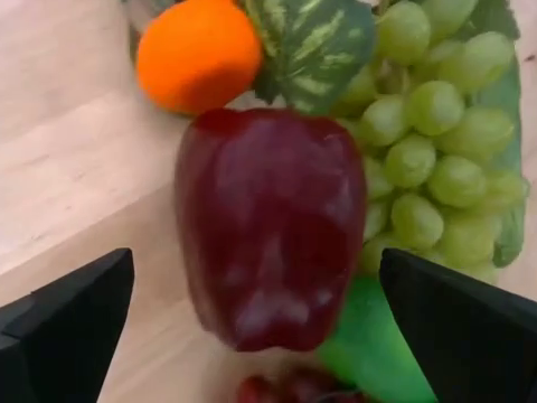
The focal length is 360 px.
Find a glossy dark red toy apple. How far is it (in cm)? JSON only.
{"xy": [270, 185], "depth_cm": 10.1}
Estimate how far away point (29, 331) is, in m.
0.06
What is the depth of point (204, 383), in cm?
15.9
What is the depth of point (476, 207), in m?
0.13
